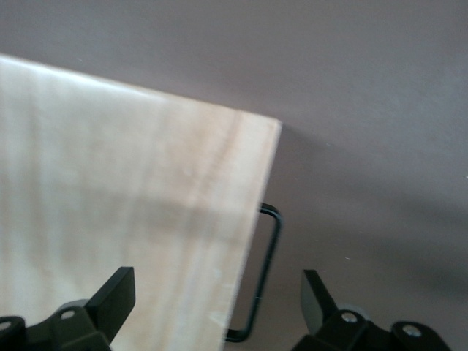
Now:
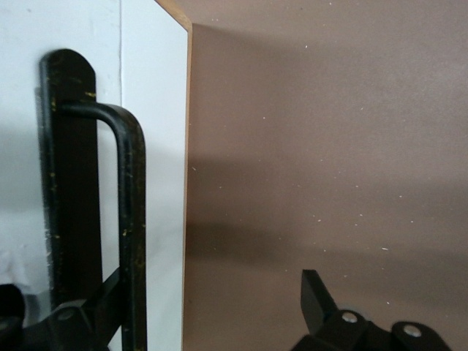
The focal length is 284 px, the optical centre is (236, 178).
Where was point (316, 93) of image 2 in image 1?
[325, 172]
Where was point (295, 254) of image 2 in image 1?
[296, 258]
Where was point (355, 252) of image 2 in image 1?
[329, 260]
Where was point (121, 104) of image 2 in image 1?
[245, 186]
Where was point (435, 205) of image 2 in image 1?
[374, 240]
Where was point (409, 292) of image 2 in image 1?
[353, 283]
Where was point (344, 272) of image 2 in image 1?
[321, 270]
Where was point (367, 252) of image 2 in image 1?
[335, 261]
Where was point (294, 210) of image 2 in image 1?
[300, 233]
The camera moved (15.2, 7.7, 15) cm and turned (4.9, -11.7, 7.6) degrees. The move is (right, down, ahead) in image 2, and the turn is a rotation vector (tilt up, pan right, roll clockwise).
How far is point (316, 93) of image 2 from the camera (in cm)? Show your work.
In image 1: (325, 172)
Lens distortion: small
With the camera's turn undone = (325, 172) rotated by (-4.9, 11.7, -7.6) degrees = (394, 180)
Parallax in y = 180 - 93 = 87 px
Pixels from centre = 180 - 178 = 2 px
Depth = (focal length * move down - pixels from centre * move ahead) / parallax = (284 * 7.7 - 2 * 15) / 87 = (2186.8 - 30) / 87 = 2156.8 / 87 = 24.8 cm
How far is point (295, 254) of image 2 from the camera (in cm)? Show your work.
In image 1: (296, 258)
Lens distortion: small
With the camera's turn undone = (296, 258) rotated by (-4.9, 11.7, -7.6) degrees = (376, 278)
Parallax in x = 376 - 295 = 81 px
Pixels from centre = 376 - 236 = 140 px
Depth = (focal length * move right - pixels from centre * move ahead) / parallax = (284 * 15.2 - 140 * 15) / 81 = (4316.8 - 2100) / 81 = 2216.8 / 81 = 27.4 cm
